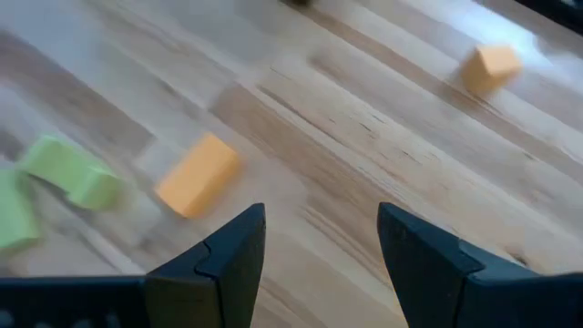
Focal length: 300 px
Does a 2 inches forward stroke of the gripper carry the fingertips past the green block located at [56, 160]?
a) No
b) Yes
a
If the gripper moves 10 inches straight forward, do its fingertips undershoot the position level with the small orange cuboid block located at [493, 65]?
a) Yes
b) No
b
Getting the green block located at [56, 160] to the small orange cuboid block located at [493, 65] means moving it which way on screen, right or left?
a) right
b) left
a
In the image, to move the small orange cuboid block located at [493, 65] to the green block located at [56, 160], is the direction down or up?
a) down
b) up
a
